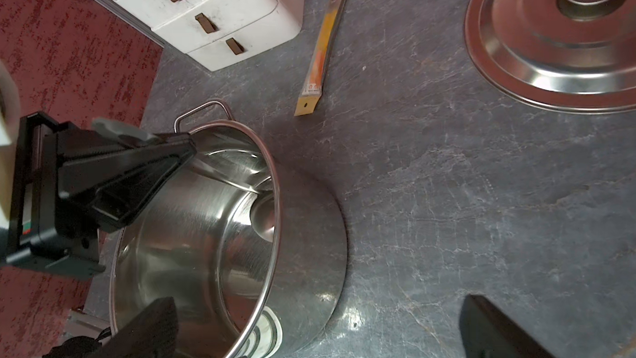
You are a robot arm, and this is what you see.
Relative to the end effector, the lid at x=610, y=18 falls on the right.
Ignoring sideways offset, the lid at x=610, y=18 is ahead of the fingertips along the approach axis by 0.29 m.
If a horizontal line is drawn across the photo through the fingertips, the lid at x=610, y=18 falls above it.
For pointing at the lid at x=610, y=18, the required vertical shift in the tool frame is up.
